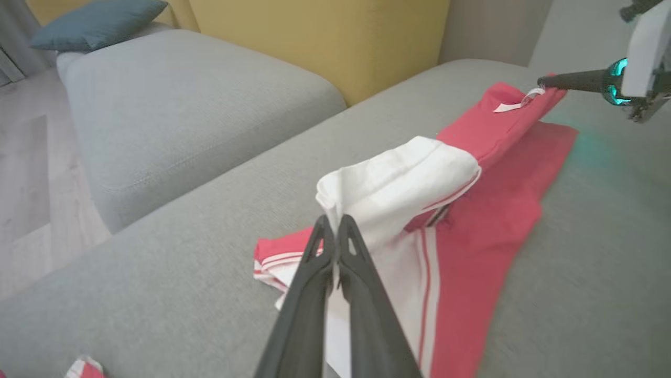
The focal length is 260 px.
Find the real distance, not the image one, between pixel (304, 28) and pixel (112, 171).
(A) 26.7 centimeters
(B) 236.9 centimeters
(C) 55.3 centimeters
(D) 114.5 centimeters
C
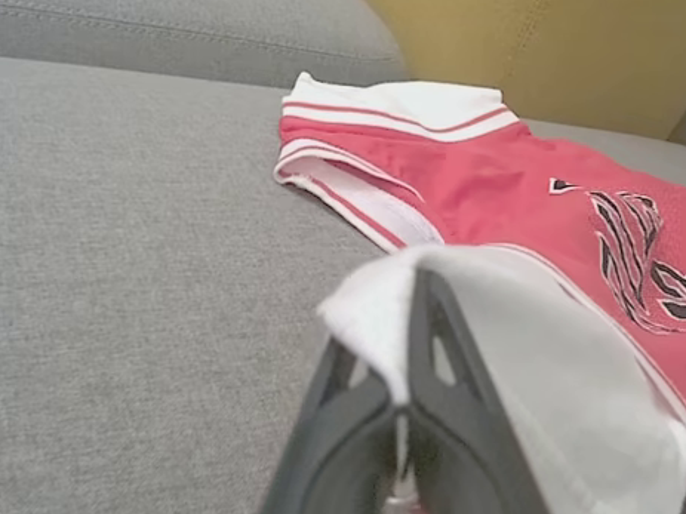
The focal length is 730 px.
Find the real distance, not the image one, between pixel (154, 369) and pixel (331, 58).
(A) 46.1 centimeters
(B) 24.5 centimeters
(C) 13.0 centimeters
A
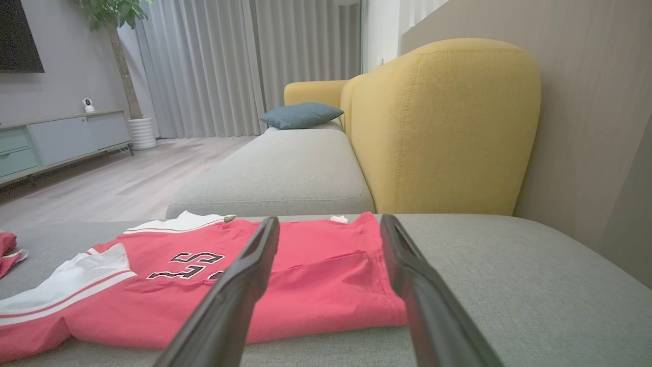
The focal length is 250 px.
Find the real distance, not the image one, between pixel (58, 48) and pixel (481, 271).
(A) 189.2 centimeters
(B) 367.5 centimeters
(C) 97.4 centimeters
B
